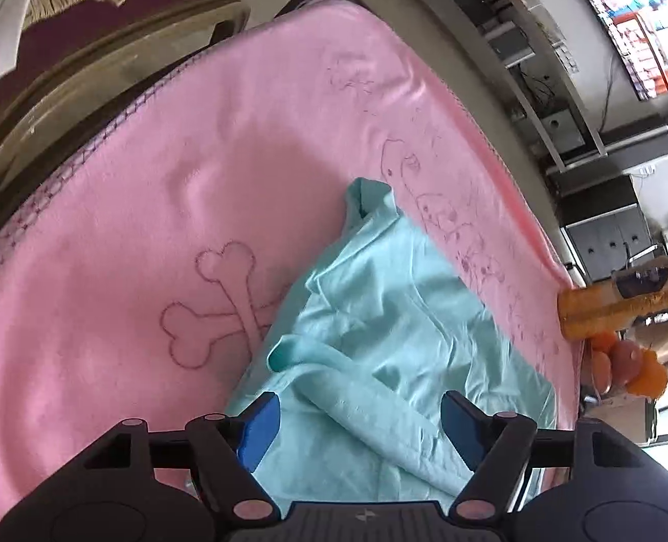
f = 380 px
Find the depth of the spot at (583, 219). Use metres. About 2.014 metres.
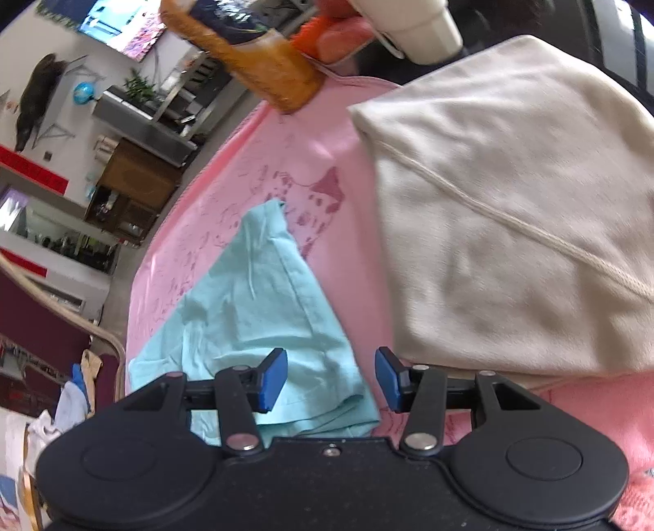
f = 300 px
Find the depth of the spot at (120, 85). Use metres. About 1.437 metres.
